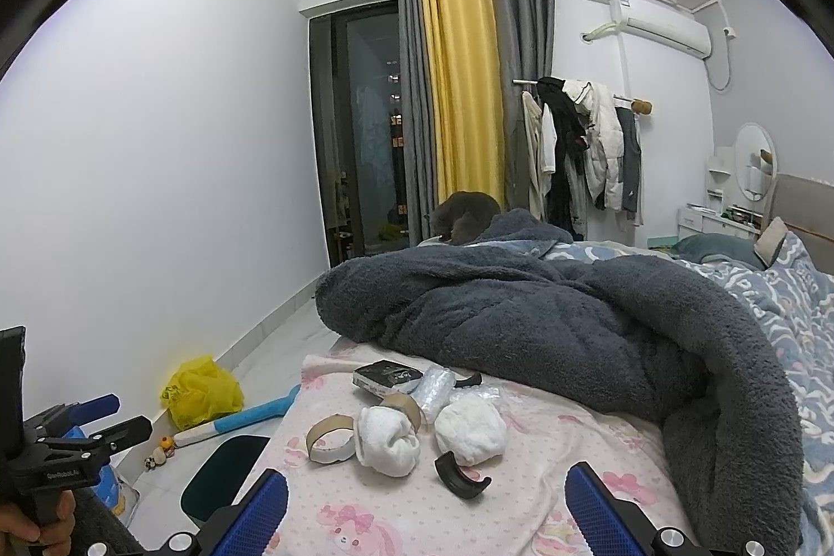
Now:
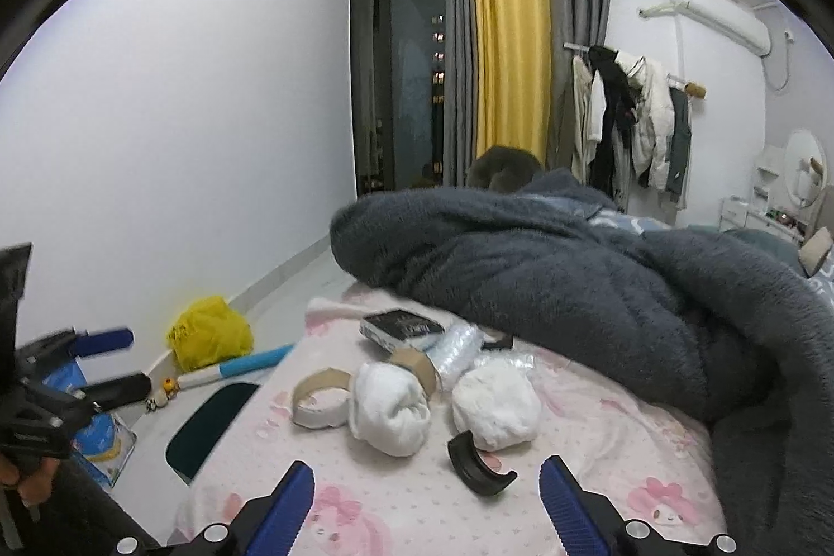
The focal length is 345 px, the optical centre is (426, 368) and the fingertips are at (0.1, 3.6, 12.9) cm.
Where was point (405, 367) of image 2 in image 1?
[396, 408]
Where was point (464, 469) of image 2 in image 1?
[450, 481]
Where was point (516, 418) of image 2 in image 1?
[487, 438]
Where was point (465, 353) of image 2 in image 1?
[441, 393]
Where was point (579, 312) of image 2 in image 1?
[534, 347]
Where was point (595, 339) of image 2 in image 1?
[550, 369]
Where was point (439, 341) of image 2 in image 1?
[420, 384]
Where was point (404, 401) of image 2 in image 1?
[398, 434]
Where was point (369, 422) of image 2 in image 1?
[373, 452]
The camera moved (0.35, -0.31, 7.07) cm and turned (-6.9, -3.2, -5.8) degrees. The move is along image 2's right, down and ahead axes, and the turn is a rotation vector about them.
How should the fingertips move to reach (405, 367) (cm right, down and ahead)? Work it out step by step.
Same point in image 1: (396, 408)
Lens distortion: small
Without the rotation = (396, 408) rotated by (6.9, 3.2, 5.8) degrees = (414, 364)
Shift in x = 414 - 405 = 9 px, too small to triangulate
Depth ≈ 25.2 cm
Right of the camera = (x - centre x) * depth / focal length = (405 - 426) * 25.2 / 345 = -1.5 cm
Down from the camera = (y - centre y) * depth / focal length = (367 - 368) * 25.2 / 345 = -0.1 cm
From the fingertips = (right, down, depth) - fingertips = (-1.5, -0.1, 25.2) - (0.1, 3.6, 12.9) = (-1.6, -3.7, 12.3) cm
Between the fingers? no
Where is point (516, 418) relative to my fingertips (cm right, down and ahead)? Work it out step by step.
Same point in image 1: (487, 438)
Lens distortion: too large to triangulate
Depth ≈ 24.2 cm
Right of the camera ≈ 6.6 cm
Down from the camera ≈ 3.6 cm
From the fingertips = (right, down, depth) - fingertips = (6.6, 3.6, 24.2) - (0.1, 3.6, 12.9) = (6.5, 0.0, 11.3) cm
Between the fingers? no
